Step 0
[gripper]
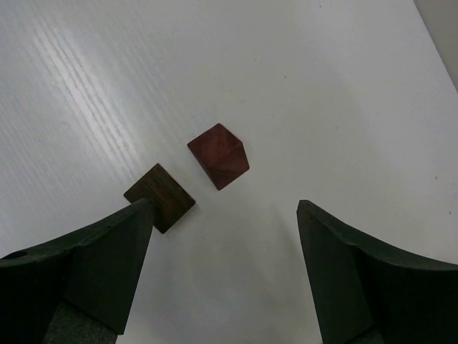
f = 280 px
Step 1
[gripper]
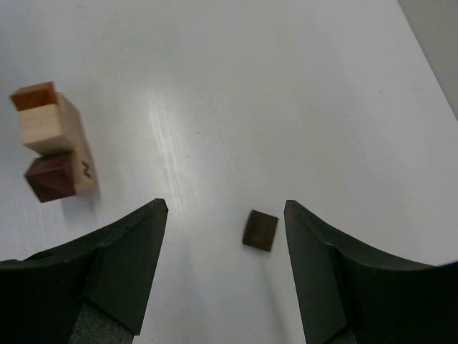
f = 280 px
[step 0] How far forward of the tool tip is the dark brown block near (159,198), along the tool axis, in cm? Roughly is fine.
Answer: 2
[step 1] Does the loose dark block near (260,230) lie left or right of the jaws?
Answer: right
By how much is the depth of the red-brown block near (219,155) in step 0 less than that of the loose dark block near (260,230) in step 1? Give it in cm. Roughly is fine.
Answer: 9
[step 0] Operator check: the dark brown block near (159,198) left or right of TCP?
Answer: left
